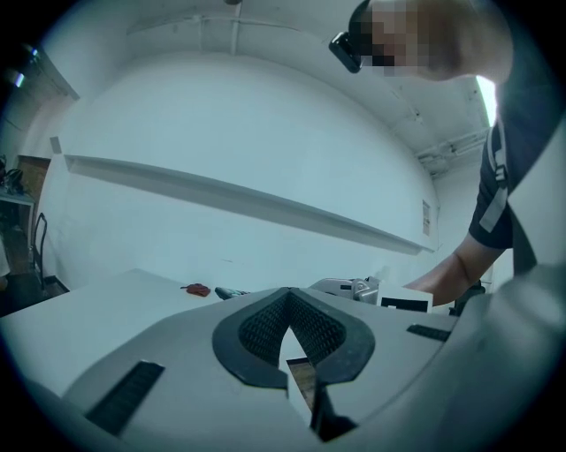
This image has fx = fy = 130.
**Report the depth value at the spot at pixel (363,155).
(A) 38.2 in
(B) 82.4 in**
(A) 38.2 in

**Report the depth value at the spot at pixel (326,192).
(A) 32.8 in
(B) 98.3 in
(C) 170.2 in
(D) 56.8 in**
(A) 32.8 in

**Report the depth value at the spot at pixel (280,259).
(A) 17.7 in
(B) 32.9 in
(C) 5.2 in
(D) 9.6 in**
(B) 32.9 in

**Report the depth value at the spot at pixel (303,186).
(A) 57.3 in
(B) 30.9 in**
(B) 30.9 in

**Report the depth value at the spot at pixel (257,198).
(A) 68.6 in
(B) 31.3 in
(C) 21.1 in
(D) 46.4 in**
(B) 31.3 in

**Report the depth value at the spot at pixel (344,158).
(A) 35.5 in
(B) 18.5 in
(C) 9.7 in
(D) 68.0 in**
(A) 35.5 in

